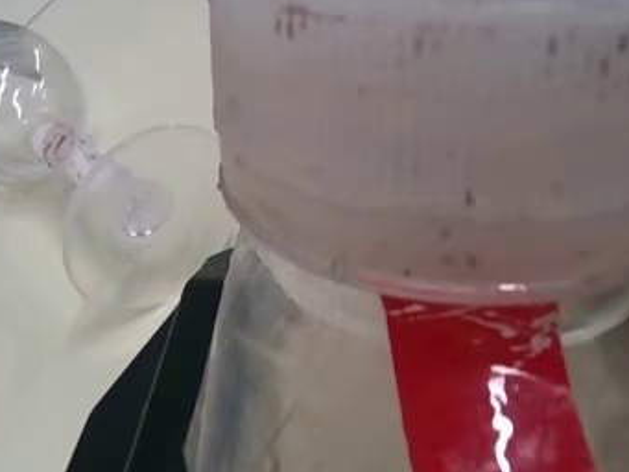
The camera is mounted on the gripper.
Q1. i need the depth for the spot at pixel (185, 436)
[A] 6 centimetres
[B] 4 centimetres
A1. A

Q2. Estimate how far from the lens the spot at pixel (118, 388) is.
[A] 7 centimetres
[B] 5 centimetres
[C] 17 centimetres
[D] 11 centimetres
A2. A

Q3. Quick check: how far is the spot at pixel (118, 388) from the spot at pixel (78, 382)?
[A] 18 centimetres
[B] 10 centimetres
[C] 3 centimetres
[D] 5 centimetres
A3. A

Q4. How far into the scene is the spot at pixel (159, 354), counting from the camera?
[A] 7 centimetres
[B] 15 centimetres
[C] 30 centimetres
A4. A

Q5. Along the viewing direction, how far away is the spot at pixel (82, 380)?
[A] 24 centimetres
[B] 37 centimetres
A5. A

